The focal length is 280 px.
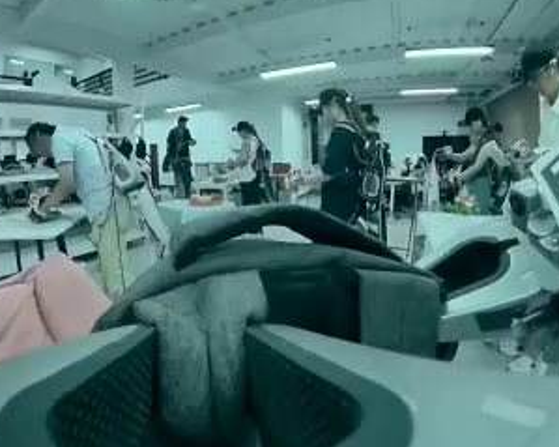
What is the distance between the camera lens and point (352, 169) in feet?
6.047

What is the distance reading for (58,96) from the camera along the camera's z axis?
6.870 ft

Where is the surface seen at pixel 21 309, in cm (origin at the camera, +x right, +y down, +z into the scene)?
(-54.3, 21.1, 44.4)

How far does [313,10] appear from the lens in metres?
2.679

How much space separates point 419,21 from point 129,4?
149.74 inches

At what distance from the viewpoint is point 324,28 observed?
3.548 m

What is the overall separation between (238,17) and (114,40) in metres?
1.782

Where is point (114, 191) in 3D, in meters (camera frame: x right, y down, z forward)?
(-0.988, -0.181, 1.502)

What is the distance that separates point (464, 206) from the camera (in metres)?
1.293

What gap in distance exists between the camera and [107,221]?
1497 millimetres

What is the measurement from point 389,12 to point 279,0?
1489 millimetres

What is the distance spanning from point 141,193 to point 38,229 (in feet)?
2.124

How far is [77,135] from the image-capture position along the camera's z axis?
132.1 centimetres

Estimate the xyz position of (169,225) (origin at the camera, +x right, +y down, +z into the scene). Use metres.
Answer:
(-1.069, 0.032, 2.613)

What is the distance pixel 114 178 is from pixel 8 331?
4.219 feet

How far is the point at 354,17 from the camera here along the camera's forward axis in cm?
323.8

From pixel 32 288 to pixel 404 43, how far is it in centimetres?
549.8

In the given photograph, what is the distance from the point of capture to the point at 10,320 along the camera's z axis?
40.6 cm
